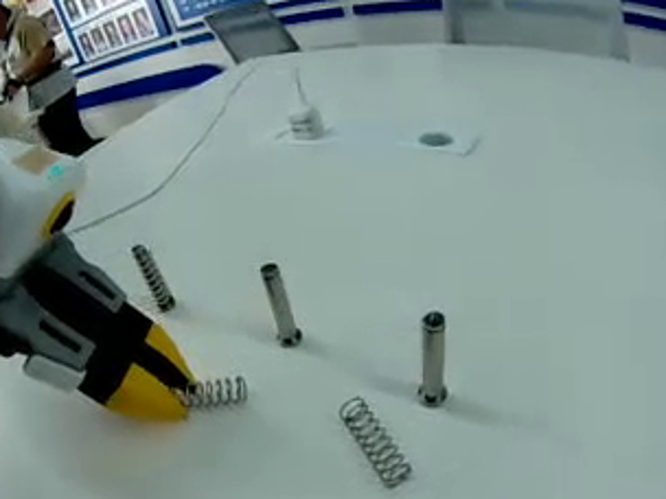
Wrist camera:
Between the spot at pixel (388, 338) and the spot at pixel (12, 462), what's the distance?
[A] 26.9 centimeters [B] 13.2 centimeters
A
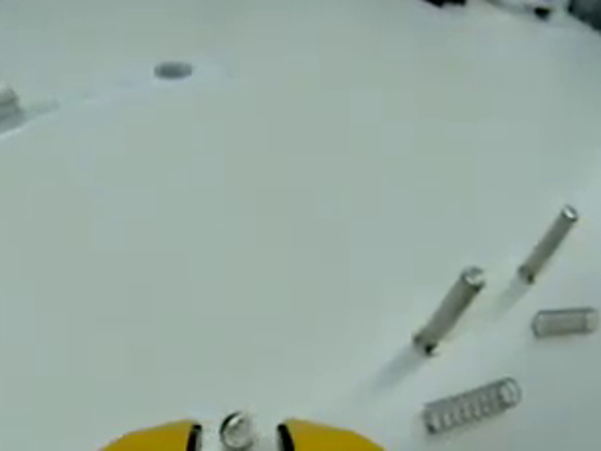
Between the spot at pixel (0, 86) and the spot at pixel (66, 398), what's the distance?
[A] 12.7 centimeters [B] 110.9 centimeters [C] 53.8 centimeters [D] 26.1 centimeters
D
